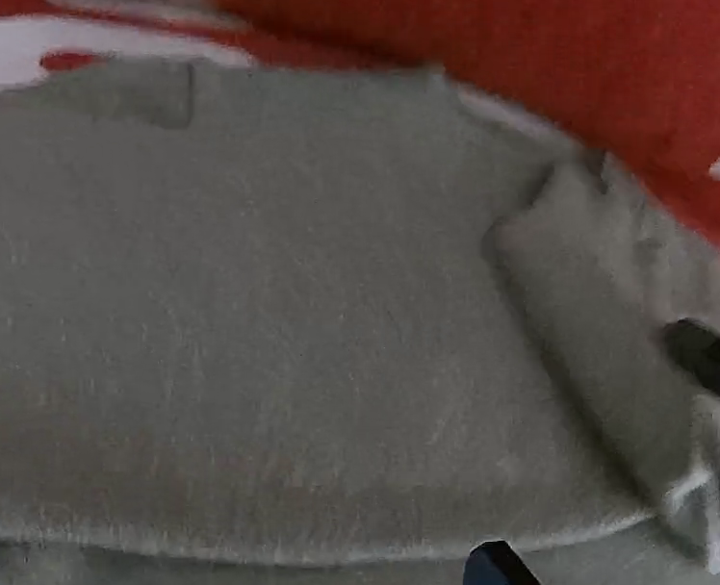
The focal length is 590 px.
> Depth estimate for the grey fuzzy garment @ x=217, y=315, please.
19.1 centimeters
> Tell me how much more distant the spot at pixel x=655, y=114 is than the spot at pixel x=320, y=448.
11.7 centimeters
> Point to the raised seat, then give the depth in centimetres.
I can't tell, because I don't see any raised seat.
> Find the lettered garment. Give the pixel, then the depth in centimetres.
I can't see the lettered garment here.
